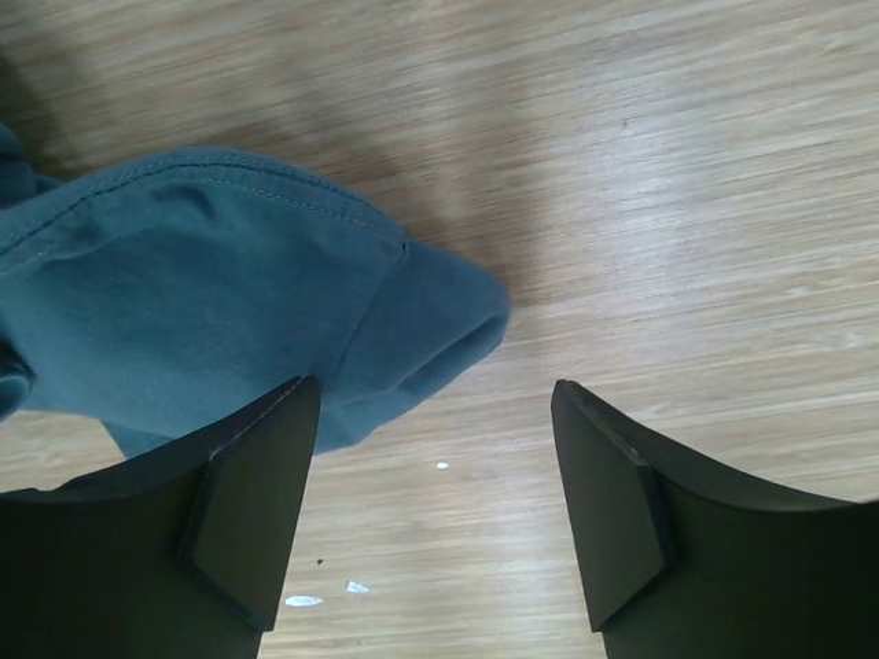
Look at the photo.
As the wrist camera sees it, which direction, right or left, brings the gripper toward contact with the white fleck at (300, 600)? left
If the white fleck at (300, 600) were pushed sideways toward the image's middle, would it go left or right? right
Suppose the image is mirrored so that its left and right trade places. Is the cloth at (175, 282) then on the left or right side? right
